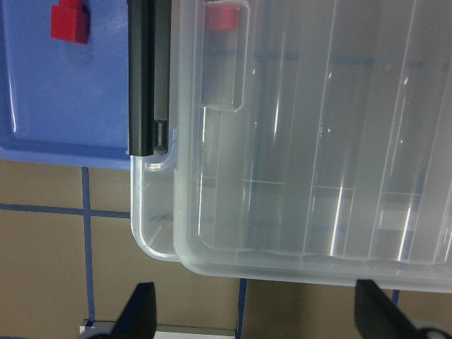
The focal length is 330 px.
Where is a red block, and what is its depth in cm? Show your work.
Location: (68, 20)
Edge pixels: (51, 21), (87, 21)
Span in the image = 87 − 51 = 36 px
True span ≈ 4.2 cm
Depth = focal length × true span ÷ span in the image = 330 × 4.2 ÷ 36 = 38.5 cm
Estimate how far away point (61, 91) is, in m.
0.441
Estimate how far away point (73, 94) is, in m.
0.442
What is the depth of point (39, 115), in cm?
44.9
